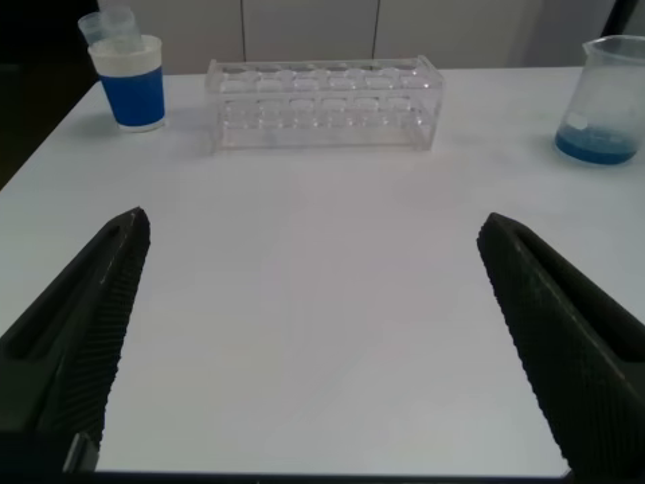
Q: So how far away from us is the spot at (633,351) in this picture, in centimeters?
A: It's roughly 8.2cm from the lens.
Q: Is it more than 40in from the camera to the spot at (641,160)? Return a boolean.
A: false
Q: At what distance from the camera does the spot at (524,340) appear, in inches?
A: That's 4.0in.
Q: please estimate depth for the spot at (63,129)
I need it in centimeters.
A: Close to 48.4cm.
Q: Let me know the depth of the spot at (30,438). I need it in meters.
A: Depth: 0.057m.
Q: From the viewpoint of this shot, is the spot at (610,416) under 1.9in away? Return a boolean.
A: false
